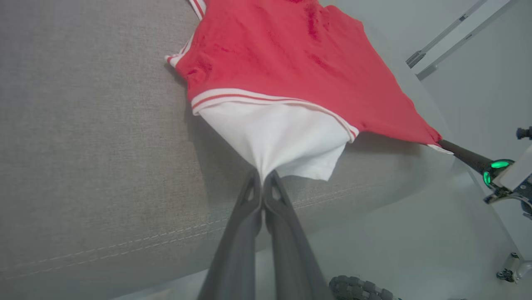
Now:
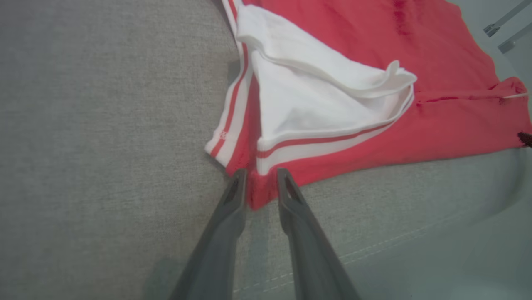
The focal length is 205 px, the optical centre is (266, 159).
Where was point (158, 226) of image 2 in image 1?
[149, 173]
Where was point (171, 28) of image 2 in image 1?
[155, 44]
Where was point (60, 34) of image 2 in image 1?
[75, 43]
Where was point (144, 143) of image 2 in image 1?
[139, 120]
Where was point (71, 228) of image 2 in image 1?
[88, 171]
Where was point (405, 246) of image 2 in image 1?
[327, 201]
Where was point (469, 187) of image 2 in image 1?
[375, 163]
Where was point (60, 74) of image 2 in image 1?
[78, 71]
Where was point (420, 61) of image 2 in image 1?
[338, 75]
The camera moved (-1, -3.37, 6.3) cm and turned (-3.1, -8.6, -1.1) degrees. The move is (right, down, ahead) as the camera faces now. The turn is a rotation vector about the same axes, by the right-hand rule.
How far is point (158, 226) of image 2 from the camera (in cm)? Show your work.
In image 1: (149, 173)
Lens distortion: small
With the camera's turn undone = (149, 173) rotated by (3.1, 8.6, 1.1) degrees = (187, 159)
Shift in y = 159 − 226 = -67 px
Pixels from centre = 159 − 159 = 0 px
Depth = (focal length × move down − pixels from centre × move ahead) ÷ shift = (205 × (-3.37) − 0 × 6.3) ÷ (-67) = (-690.85 − 0) ÷ (-67) = -690.85 ÷ (-67) = 10.3 cm
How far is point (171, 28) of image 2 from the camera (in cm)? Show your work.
In image 1: (155, 44)
Lens distortion: small
With the camera's turn undone = (155, 44) rotated by (3.1, 8.6, 1.1) degrees = (191, 35)
Shift in x = 191 − 171 = 20 px
Pixels from centre = 191 − 266 = -75 px
Depth = (focal length × move right − pixels from centre × move ahead) ÷ shift = (205 × (-1) − (-75) × 6.3) ÷ 20 = (-205 − (-472.5)) ÷ 20 = 267.5 ÷ 20 = 13.4 cm
